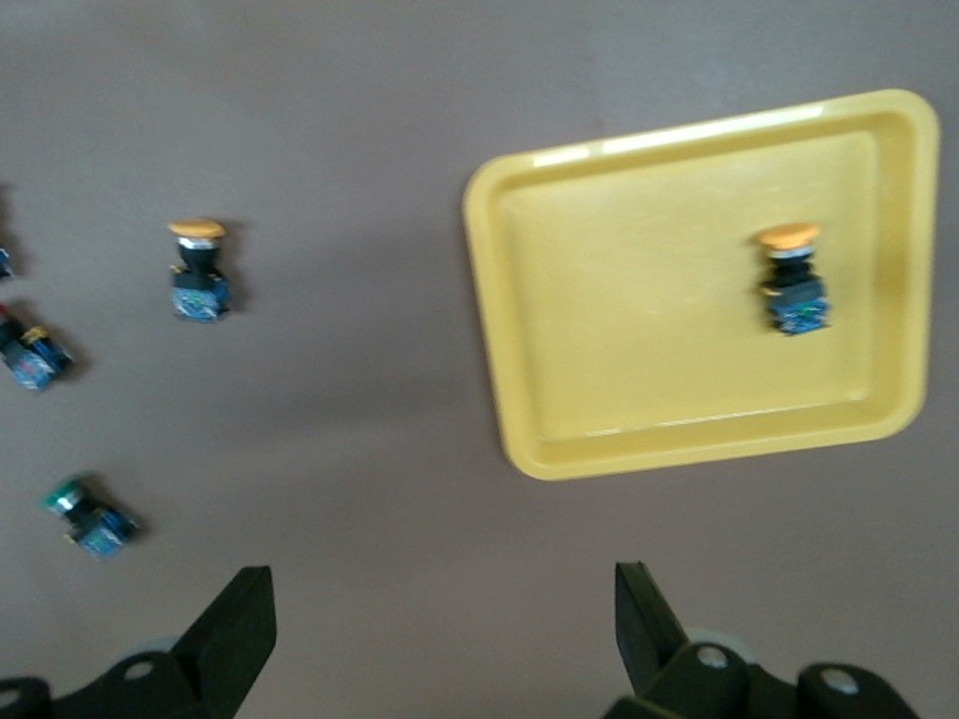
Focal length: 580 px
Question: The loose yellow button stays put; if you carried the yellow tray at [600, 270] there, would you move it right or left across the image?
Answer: left

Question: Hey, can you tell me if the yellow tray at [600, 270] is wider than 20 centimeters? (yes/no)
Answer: yes

